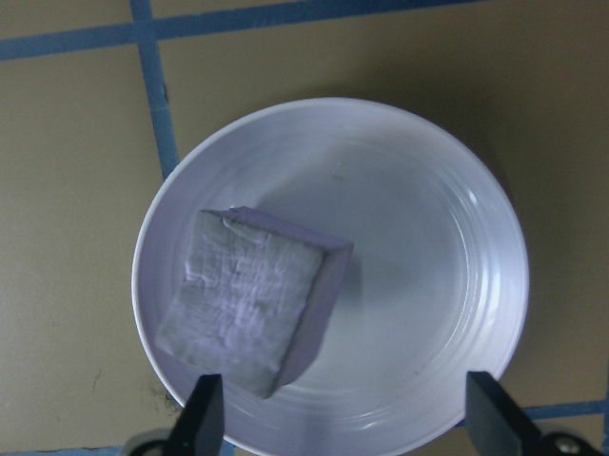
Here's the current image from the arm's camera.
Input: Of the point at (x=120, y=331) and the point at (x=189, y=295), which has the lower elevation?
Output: the point at (x=120, y=331)
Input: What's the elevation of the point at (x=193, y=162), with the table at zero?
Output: around 0.025 m
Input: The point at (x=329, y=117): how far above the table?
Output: around 0.019 m
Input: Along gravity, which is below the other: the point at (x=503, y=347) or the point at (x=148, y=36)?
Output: the point at (x=148, y=36)
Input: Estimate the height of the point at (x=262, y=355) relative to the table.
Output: around 0.070 m
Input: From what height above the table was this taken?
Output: around 0.236 m
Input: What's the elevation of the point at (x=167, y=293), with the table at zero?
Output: around 0.015 m
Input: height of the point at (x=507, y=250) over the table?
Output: around 0.020 m
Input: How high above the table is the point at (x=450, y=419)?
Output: around 0.024 m
